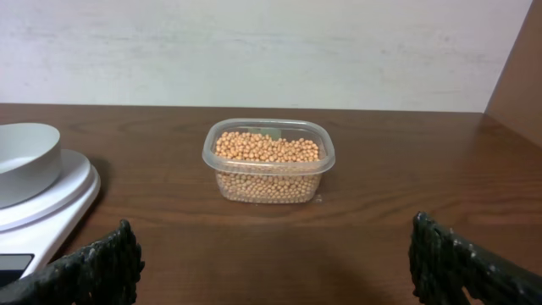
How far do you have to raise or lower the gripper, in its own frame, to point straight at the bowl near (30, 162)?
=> Down 0.051 m.
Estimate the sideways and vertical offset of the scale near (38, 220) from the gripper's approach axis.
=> Left 0.243 m, then down 0.115 m.
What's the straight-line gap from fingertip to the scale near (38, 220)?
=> ~0.311 m.
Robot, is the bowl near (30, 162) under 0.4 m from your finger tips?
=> Yes.
